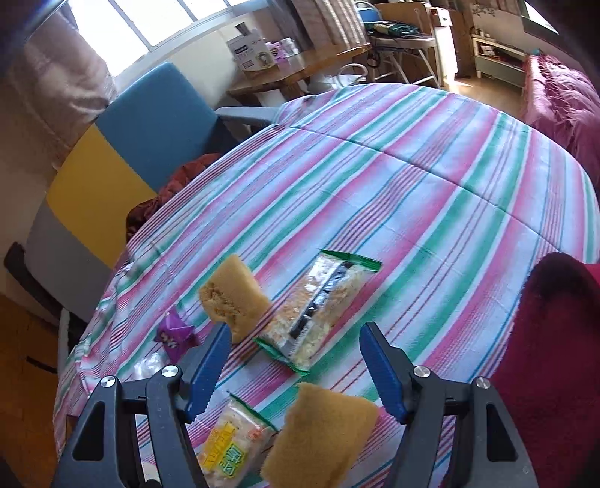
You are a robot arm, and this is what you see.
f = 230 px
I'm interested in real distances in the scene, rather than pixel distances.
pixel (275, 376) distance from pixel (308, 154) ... 29.9cm
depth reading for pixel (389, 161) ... 25.1cm
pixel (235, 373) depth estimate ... 19.8cm
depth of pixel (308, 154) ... 32.2cm
